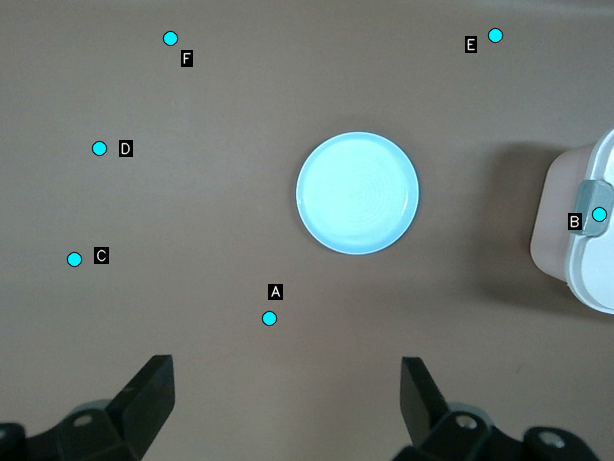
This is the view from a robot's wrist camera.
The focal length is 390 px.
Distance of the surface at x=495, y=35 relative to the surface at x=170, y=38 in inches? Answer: 19.5
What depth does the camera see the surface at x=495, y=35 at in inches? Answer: 22.8
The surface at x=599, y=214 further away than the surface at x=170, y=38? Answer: nope
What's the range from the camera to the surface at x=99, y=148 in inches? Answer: 24.0
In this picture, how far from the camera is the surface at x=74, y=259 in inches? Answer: 24.7
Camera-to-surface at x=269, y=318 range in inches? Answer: 24.7
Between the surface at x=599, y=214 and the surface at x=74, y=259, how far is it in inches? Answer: 29.4
